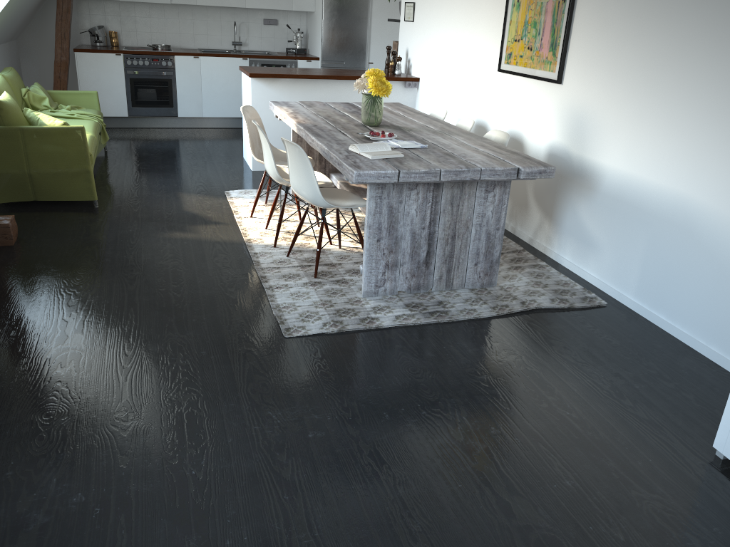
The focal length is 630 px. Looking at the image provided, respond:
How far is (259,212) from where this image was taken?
4.90m

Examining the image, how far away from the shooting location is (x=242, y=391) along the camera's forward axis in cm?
263

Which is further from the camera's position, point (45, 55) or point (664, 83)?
point (45, 55)

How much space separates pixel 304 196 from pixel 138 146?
13.0 ft

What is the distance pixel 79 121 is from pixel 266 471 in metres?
4.58

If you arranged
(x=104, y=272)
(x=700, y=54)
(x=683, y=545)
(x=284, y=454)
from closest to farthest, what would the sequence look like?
(x=683, y=545) < (x=284, y=454) < (x=700, y=54) < (x=104, y=272)

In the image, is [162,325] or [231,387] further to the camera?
[162,325]

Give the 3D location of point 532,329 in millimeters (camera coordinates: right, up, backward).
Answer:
(876, -293, -3312)

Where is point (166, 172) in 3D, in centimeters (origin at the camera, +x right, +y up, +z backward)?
(-186, 95, -593)

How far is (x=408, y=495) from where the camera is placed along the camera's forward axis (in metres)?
2.12

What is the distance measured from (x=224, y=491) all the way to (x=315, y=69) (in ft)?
17.2

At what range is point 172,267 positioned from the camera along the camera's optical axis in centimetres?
382

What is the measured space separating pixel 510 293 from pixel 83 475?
8.07ft

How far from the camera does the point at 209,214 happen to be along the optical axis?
4823mm

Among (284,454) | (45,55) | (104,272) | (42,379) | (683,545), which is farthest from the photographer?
(45,55)

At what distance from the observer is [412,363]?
2919mm

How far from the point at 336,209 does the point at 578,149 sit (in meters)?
1.57

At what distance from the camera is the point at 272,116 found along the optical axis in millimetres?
6017

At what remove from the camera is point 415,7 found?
625 centimetres

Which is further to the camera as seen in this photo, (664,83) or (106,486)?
(664,83)

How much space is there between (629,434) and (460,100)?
366cm

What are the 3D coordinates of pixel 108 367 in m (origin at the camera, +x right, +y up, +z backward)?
(-1.12, -0.41, -2.75)

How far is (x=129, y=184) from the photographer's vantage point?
546 centimetres
